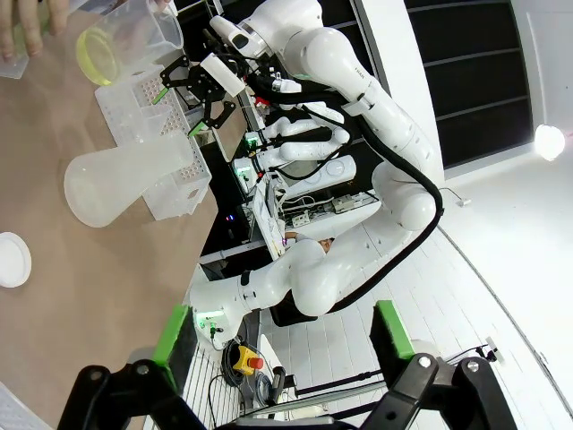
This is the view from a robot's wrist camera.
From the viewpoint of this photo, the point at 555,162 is 13.0 ft away.
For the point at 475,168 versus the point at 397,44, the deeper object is the point at 475,168.
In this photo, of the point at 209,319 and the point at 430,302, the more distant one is the point at 430,302.
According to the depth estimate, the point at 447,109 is 13.8 ft from the camera.
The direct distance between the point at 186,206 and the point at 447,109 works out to 15.6 ft.
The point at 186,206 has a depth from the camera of 1.9 ft.
